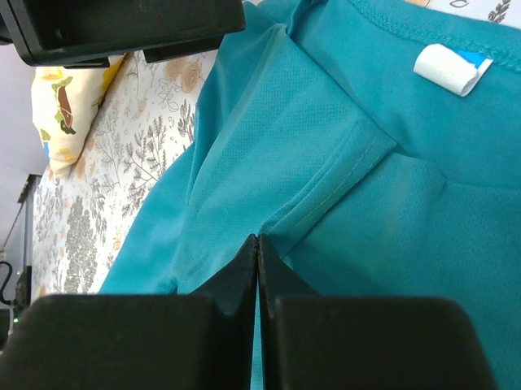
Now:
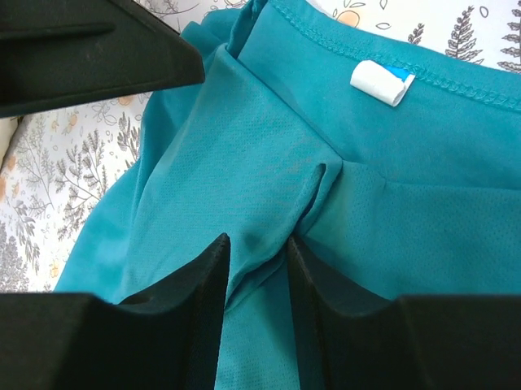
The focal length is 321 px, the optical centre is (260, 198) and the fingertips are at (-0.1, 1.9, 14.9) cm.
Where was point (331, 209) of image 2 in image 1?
[381, 207]
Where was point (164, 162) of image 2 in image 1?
[217, 145]
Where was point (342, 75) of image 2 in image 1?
[405, 62]
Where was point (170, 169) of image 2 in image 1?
[223, 152]
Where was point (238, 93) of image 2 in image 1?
[294, 78]
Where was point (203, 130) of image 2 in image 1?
[258, 115]
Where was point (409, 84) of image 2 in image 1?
[484, 71]
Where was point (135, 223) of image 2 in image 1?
[190, 203]
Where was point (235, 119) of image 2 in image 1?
[289, 104]
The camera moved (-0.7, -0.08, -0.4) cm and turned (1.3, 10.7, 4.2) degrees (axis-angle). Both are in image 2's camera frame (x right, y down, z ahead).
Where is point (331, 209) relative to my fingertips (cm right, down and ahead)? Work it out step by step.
In image 1: (381, 207)
Lens distortion: small
With the camera's turn undone = (381, 207) rotated by (-1.3, -10.7, -4.2) degrees = (317, 207)
Disparity in x = 317 − 331 = -14 px
Pixels from centre = 317 − 260 = 57 px
Depth = (focal length × move right − pixels from centre × move ahead) / disparity = (321 × (-0.7) − 57 × (-0.4)) / (-14) = (-224.7 − (-22.8)) / (-14) = -201.9 / (-14) = 14.4 cm
Right of the camera = (x − centre x) × depth / focal length = (331 − 260) × 14.4 / 321 = 3.2 cm
Down from the camera = (y − centre y) × depth / focal length = (209 − 198) × 14.4 / 321 = 0.5 cm
Offset = (right, down, depth) − fingertips = (3.2, 0.5, 14.4) − (-0.1, 1.9, 14.9) = (3.3, -1.4, -0.5) cm
Between the fingers? maybe
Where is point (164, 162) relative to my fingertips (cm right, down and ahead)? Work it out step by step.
In image 1: (217, 145)
Lens distortion: small
With the camera's turn undone = (217, 145) rotated by (-1.3, -10.7, -4.2) degrees = (150, 156)
Disparity in x = 150 − 164 = -14 px
Pixels from centre = 150 − 260 = -110 px
Depth = (focal length × move right − pixels from centre × move ahead) / disparity = (321 × (-0.7) − (-110) × (-0.4)) / (-14) = (-224.7 − 44) / (-14) = -268.7 / (-14) = 19.2 cm
Right of the camera = (x − centre x) × depth / focal length = (164 − 260) × 19.2 / 321 = -5.7 cm
Down from the camera = (y − centre y) × depth / focal length = (162 − 198) × 19.2 / 321 = -2.2 cm
Offset = (right, down, depth) − fingertips = (-5.7, -2.2, 19.2) − (-0.1, 1.9, 14.9) = (-5.6, -4.1, 4.3) cm
Between the fingers? no
